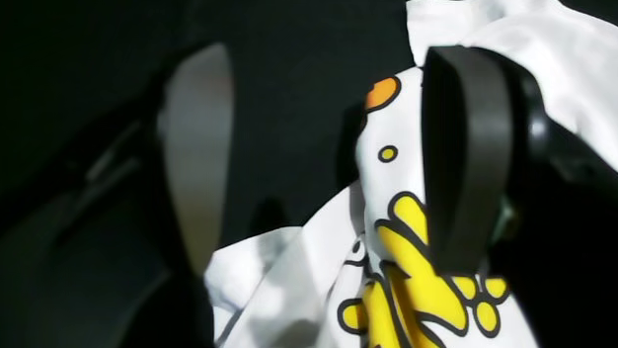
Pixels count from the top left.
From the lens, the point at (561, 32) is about 325 millimetres away.
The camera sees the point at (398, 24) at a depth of 375 millimetres.
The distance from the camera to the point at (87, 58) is 375 millimetres.
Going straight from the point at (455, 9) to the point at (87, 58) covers 259 millimetres.
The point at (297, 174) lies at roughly 327 millimetres from the camera.
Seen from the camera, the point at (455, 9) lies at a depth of 362 millimetres.
